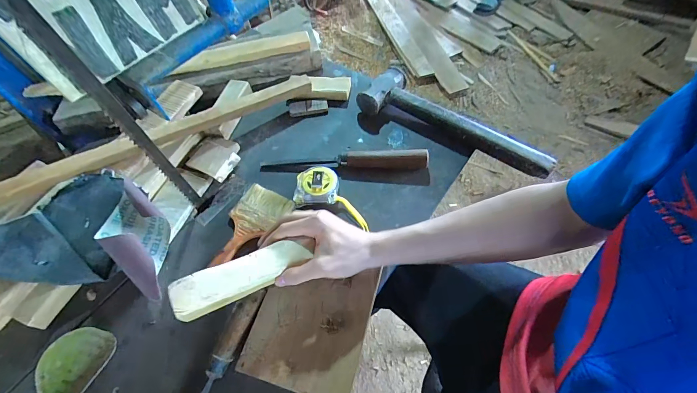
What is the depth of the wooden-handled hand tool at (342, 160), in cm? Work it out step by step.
Edge pixels: (261, 164), (428, 163)
True size parallel to the image plane: about 29.4 cm
Size in the image = sqrt((428 - 261)^2 + (164 - 163)^2) = 167 px
Focal length: about 320 px
Depth = focal length * true size / size in the image = 320 * 29.4 / 167 = 56.3 cm
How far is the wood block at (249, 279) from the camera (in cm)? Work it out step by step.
Edge pixels: (170, 300), (309, 238)
True size parallel to the image plane: about 18.1 cm
Size in the image = sqrt((309 - 170)^2 + (300 - 238)^2) = 152 px
Depth = focal length * true size / size in the image = 320 * 18.1 / 152 = 38.1 cm
